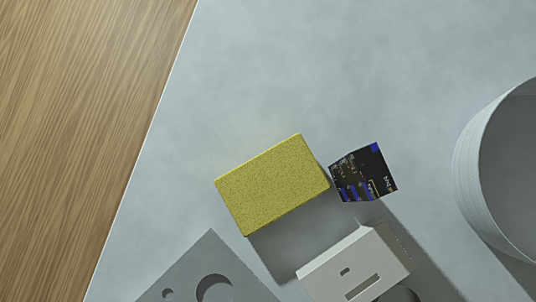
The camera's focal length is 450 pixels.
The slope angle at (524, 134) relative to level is 0°.
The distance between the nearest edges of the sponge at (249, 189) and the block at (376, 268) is 5.7 cm.
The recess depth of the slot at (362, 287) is 0.3 cm.
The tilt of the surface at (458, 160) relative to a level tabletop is 83°.
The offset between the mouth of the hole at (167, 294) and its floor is 0.3 cm.
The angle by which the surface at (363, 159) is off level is 0°.
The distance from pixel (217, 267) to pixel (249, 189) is 9.8 cm.
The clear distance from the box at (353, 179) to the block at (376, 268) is 3.0 cm.
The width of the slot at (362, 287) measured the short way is 0.8 cm.
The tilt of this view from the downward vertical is 7°.
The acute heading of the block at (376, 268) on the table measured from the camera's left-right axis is 34°.
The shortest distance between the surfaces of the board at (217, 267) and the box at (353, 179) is 13.1 cm.
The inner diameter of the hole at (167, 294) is 1.3 cm.
